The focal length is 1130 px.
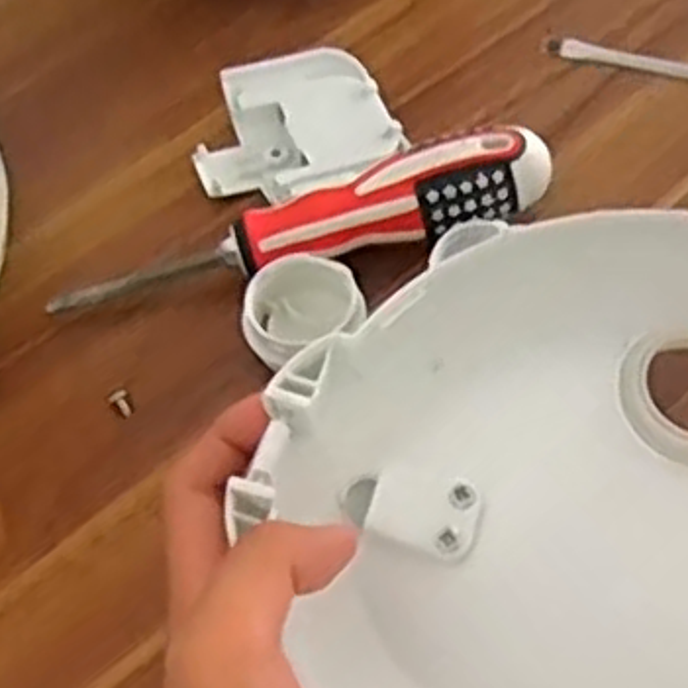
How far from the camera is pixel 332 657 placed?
30.2 cm

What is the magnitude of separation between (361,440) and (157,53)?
9.46 inches

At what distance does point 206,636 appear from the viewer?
25.0cm

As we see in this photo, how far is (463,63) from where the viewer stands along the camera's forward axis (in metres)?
0.48

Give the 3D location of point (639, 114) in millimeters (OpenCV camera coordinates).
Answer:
(115, -89, 434)

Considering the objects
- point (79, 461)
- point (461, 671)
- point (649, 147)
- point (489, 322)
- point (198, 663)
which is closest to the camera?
point (198, 663)

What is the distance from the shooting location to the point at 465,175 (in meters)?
0.39

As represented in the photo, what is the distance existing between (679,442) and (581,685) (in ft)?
0.23

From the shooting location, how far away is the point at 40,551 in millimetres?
366

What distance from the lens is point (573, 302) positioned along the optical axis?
0.34 metres

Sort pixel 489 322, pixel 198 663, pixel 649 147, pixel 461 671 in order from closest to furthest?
pixel 198 663
pixel 461 671
pixel 489 322
pixel 649 147

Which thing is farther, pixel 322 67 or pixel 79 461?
pixel 322 67

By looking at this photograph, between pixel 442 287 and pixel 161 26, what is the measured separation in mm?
231

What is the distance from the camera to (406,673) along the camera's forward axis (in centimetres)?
30.3

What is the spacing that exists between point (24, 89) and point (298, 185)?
0.14 meters

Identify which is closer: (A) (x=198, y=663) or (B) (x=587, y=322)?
(A) (x=198, y=663)

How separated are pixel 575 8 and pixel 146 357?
244 mm

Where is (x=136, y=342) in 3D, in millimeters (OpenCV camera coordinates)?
(-75, -1, 407)

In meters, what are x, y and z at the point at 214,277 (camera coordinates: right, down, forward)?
(-0.048, -0.025, 0.416)

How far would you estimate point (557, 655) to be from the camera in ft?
1.01

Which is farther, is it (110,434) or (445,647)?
(110,434)

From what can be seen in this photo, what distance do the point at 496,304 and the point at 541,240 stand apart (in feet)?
0.08

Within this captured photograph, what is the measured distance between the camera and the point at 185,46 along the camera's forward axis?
491 millimetres
